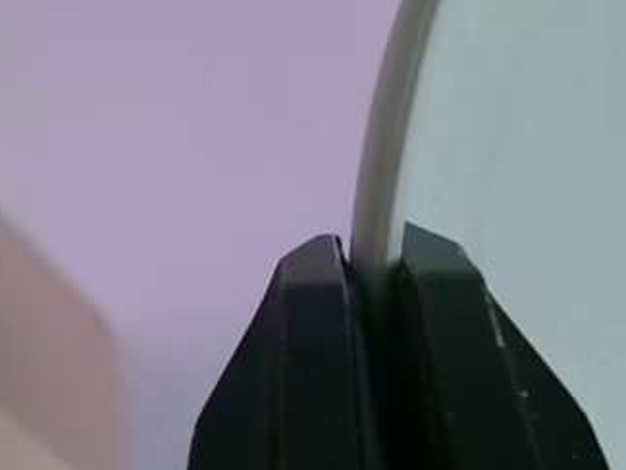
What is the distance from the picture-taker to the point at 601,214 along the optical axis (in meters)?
0.13

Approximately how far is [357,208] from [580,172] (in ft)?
0.20

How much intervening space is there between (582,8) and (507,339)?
0.240 ft

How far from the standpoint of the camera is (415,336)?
73 millimetres

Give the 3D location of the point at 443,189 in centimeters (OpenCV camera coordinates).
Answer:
(1.9, -0.7, 11.0)

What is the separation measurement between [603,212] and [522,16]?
1.54 inches

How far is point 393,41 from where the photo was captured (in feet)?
0.28

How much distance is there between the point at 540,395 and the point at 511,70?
62mm

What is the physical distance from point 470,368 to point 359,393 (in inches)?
0.41

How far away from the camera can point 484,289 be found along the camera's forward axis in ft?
0.25

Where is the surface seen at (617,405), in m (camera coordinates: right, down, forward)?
(0.056, 0.031, 0.142)

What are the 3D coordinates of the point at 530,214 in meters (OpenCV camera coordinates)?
(0.035, -0.003, 0.123)

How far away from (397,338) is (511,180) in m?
0.05

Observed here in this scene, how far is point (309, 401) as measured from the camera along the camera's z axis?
0.07 metres

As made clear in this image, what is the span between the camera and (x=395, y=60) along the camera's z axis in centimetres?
8.3

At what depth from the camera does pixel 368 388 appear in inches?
2.93

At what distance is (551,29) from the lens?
12.0 centimetres

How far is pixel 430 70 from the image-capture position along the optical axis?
8.1cm
